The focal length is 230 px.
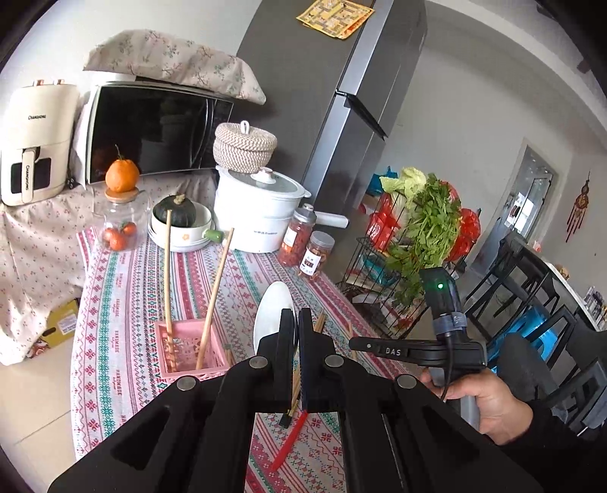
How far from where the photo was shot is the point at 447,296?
206 mm

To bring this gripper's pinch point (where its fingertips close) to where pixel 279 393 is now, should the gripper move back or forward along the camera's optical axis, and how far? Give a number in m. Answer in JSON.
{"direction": "back", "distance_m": 0.062}

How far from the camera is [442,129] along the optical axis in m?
2.397

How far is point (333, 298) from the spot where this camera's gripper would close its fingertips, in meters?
0.457

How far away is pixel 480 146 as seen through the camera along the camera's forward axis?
2.197 meters

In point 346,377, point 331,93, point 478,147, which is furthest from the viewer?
point 478,147

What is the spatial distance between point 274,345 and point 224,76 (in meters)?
0.742

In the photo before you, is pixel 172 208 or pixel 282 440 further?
pixel 172 208

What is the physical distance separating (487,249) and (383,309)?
3229 mm

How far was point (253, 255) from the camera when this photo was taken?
2.036 ft

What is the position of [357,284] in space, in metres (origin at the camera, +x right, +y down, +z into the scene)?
(0.204, 0.094, 0.757)

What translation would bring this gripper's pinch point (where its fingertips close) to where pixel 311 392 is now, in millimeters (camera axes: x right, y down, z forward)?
(5, 11, -62)

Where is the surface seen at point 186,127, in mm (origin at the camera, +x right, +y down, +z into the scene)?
(-329, -384, 560)

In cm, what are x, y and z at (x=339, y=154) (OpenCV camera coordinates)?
(15.8, -37.9, 80.2)

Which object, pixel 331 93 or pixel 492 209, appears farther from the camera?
pixel 492 209

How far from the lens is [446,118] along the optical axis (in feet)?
7.563

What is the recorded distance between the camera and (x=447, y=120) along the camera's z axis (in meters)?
2.306

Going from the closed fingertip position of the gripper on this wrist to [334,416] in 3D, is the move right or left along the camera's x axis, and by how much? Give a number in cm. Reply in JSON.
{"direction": "right", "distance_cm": 5.8}

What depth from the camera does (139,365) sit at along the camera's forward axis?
10.26 inches

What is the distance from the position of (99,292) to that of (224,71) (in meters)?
0.667

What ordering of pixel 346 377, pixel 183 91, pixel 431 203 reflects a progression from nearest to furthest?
1. pixel 346 377
2. pixel 431 203
3. pixel 183 91

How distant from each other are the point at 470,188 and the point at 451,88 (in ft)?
4.938

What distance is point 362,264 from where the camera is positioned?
790 millimetres

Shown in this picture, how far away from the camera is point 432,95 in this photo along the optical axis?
2281 millimetres

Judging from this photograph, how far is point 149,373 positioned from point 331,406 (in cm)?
32.0

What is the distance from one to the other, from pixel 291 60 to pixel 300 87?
0.472 feet

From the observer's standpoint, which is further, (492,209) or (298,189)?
(492,209)
